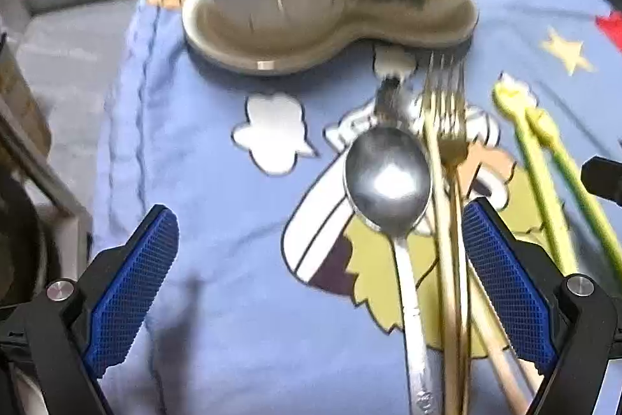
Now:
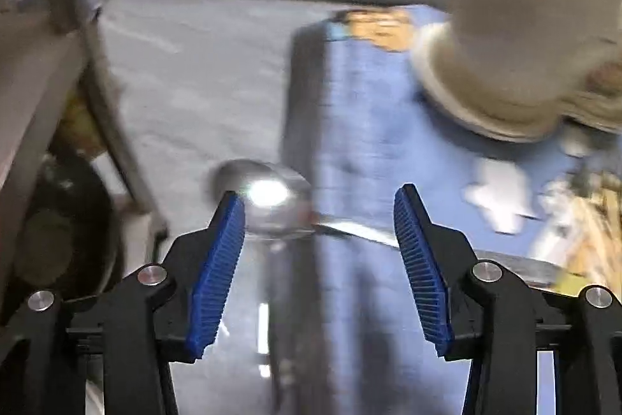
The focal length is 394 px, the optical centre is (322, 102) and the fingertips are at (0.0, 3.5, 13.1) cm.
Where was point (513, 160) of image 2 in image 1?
[294, 94]
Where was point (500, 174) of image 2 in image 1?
[274, 111]
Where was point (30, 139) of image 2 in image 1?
out of view
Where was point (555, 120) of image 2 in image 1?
[339, 41]
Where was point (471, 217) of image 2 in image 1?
[233, 161]
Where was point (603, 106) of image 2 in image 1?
[409, 16]
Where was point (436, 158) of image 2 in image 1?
[200, 105]
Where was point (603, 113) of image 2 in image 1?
[413, 24]
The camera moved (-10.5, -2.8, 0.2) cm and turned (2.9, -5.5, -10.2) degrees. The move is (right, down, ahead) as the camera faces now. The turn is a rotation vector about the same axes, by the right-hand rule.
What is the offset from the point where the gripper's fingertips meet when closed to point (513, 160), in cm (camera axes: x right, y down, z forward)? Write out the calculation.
In image 1: (294, 94)
Lens distortion: too large to triangulate
Depth ≈ 20.7 cm
Right of the camera ≈ 11.1 cm
Down from the camera ≈ 3.4 cm
Offset = (right, down, depth) - fingertips = (11.1, 3.4, 20.7) - (0.0, 3.5, 13.1) = (11.1, -0.1, 7.6) cm
Between the fingers? no
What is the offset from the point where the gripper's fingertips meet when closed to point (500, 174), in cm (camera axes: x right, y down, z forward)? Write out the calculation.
In image 1: (274, 111)
Lens distortion: too large to triangulate
Depth ≈ 20.1 cm
Right of the camera ≈ 10.0 cm
Down from the camera ≈ 4.0 cm
Offset = (right, down, depth) - fingertips = (10.0, 4.0, 20.1) - (0.0, 3.5, 13.1) = (10.0, 0.5, 7.0) cm
Between the fingers? no
